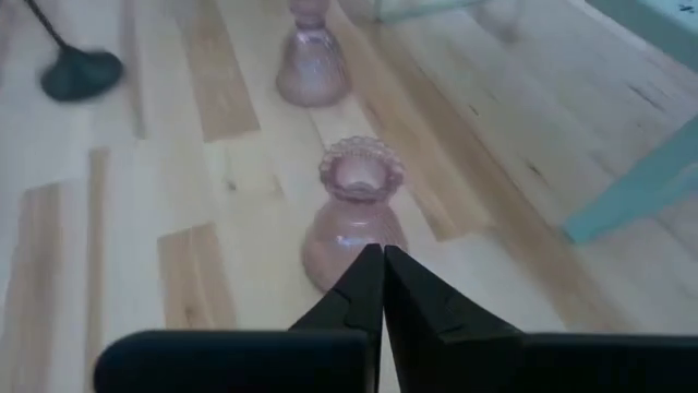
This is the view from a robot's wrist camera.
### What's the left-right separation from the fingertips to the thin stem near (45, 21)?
25.2 cm to the left

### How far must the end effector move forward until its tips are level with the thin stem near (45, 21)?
21.6 cm

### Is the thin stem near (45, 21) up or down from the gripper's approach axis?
up

